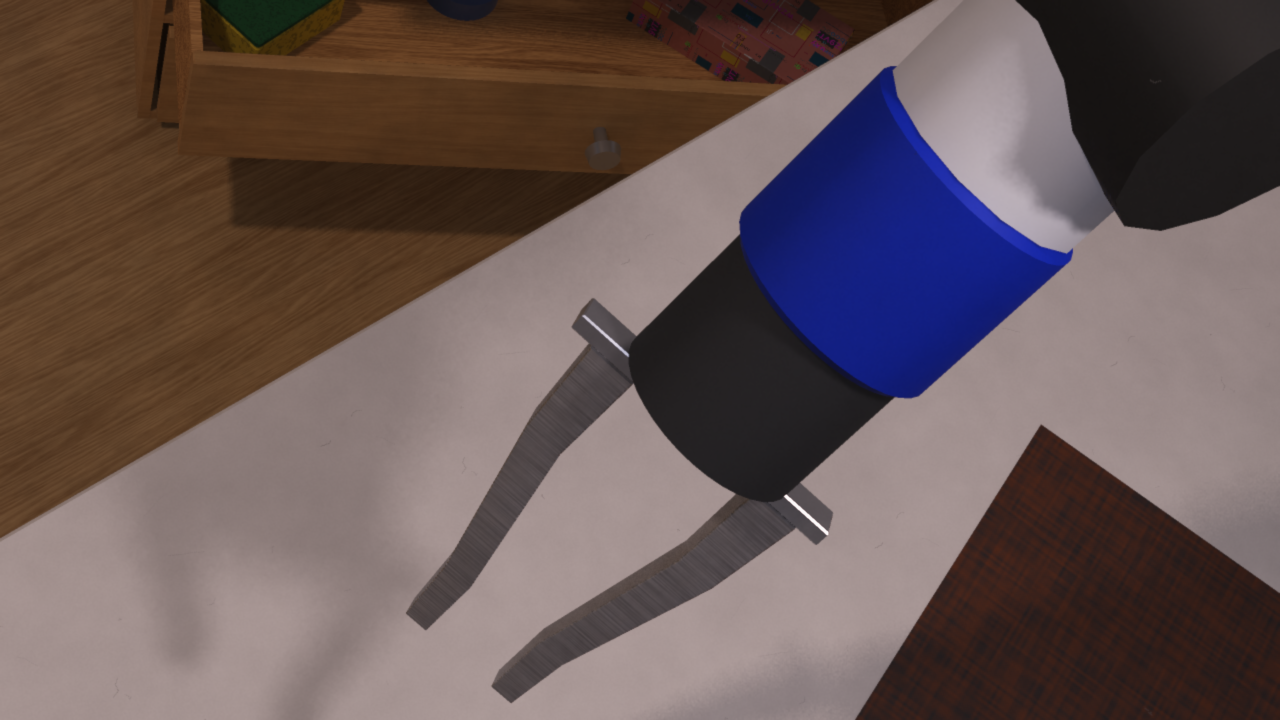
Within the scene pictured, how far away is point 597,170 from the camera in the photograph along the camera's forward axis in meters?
1.64

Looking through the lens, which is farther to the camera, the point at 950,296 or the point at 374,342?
the point at 374,342

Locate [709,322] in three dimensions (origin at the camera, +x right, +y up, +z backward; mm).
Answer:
(20, 11, -594)

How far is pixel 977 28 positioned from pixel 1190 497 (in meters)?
0.46

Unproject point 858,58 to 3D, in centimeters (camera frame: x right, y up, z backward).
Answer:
(10.7, 14.8, -104.0)

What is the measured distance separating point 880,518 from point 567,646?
0.27 meters

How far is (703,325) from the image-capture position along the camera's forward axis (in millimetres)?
595

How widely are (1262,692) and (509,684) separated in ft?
1.28

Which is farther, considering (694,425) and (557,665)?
(557,665)

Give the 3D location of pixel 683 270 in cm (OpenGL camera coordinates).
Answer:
(1.9, 4.0, -94.3)

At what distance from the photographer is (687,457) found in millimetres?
601

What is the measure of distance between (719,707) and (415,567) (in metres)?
0.13

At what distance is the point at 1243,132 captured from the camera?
20.78 inches

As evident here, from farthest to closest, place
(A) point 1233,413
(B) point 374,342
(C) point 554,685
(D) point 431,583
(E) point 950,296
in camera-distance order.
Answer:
(A) point 1233,413 > (B) point 374,342 > (C) point 554,685 > (D) point 431,583 > (E) point 950,296

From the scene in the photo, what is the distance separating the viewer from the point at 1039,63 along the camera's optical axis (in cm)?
53.6

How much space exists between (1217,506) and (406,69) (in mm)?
746

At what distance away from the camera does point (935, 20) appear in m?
1.07

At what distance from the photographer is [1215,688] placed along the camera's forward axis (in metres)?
0.91

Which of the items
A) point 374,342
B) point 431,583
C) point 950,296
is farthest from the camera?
point 374,342

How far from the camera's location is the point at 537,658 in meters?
0.67

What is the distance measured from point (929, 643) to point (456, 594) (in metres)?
0.28

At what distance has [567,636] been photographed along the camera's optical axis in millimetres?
666
